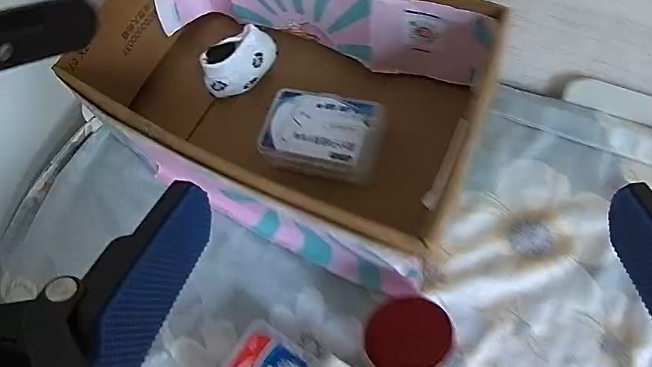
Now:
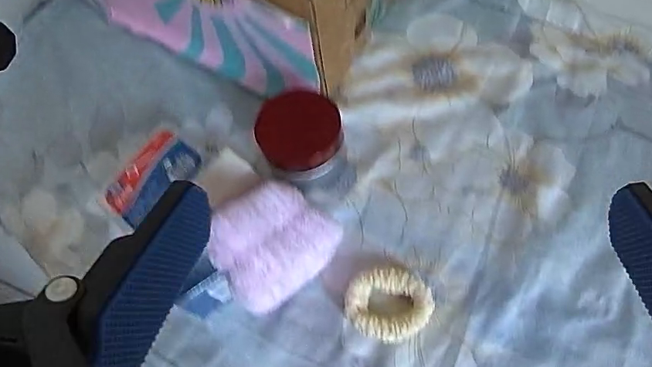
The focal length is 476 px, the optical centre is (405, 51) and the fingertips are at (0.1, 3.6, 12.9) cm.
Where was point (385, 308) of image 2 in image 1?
out of view
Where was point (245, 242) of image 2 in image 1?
out of view
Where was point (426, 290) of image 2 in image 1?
out of view
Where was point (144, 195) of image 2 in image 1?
out of view
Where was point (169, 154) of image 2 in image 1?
[270, 361]
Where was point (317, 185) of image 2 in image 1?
out of view
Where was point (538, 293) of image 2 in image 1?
out of view
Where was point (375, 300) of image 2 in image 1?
out of view
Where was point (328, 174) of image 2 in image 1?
out of view
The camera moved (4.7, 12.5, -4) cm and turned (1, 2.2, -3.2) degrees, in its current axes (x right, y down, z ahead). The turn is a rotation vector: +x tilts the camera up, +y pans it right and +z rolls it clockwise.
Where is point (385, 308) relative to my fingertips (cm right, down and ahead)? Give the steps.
In image 1: out of view, so can't triangulate
Estimated depth: about 23.7 cm
Right of the camera: about -1.1 cm
Down from the camera: about 14.3 cm
From the fingertips = (right, down, depth) - fingertips = (-1.1, 14.3, 23.7) - (0.1, 3.6, 12.9) = (-1.2, 10.7, 10.8) cm
Between the fingers? no
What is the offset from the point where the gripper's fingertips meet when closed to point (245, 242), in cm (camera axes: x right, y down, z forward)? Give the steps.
In image 1: out of view, so can't triangulate
Estimated depth: about 20.8 cm
Right of the camera: about -7.8 cm
Down from the camera: about 9.3 cm
From the fingertips = (right, down, depth) - fingertips = (-7.8, 9.3, 20.8) - (0.1, 3.6, 12.9) = (-7.9, 5.7, 7.9) cm
Between the fingers? no
